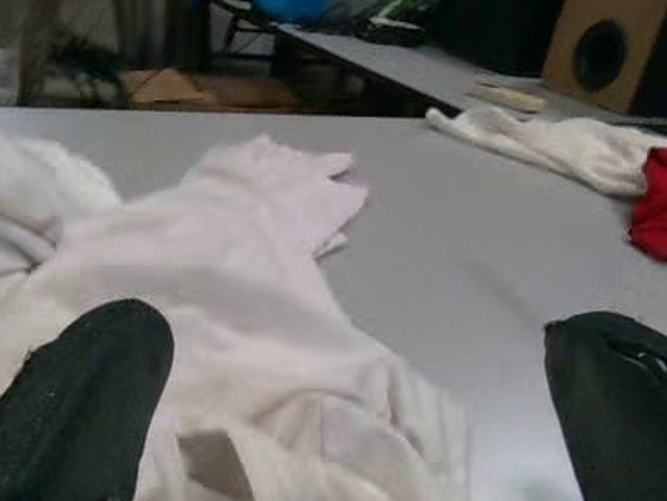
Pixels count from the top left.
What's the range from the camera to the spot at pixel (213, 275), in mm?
Around 310 millimeters
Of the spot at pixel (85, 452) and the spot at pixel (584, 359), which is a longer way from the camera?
The spot at pixel (584, 359)
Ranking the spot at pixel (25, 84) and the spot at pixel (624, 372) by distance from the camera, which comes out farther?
The spot at pixel (25, 84)
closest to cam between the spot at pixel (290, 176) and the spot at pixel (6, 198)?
The spot at pixel (6, 198)
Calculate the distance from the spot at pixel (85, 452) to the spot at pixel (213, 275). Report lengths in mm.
Around 245 millimeters
